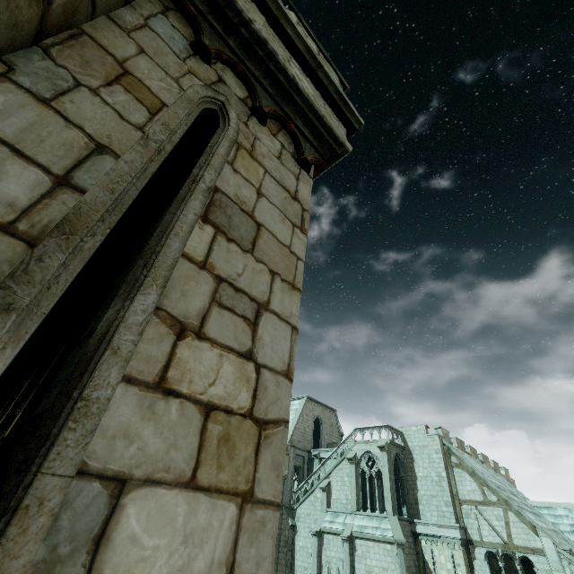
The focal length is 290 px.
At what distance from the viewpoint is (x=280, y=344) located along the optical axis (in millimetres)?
1481

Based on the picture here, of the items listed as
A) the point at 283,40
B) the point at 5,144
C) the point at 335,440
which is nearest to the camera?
the point at 5,144

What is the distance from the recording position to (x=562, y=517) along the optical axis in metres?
25.5

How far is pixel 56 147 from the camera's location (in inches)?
40.4

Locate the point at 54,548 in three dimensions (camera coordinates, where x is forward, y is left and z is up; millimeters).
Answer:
(668, 542, -608)

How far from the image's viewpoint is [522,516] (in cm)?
1970

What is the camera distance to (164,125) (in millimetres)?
1462

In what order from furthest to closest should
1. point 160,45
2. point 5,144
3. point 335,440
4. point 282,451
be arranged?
point 335,440, point 160,45, point 282,451, point 5,144

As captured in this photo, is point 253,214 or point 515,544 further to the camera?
point 515,544

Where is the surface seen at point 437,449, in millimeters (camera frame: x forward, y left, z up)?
(24688, -12922, -14002)

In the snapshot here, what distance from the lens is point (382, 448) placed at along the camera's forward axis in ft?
81.4

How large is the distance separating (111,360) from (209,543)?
2.14ft

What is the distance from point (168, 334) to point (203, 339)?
151 millimetres

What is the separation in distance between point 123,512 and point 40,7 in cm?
169

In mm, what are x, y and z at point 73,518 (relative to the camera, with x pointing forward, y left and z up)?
(708, 526, -572)

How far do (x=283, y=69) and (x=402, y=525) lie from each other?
97.0ft

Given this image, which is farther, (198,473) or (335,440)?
(335,440)

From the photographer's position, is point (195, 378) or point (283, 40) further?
point (283, 40)

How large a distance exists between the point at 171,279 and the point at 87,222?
1.12 ft

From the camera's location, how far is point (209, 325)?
1.21 metres

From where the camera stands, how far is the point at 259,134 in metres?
2.19

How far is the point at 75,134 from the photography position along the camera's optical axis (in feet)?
3.60

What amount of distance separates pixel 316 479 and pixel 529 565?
828 inches
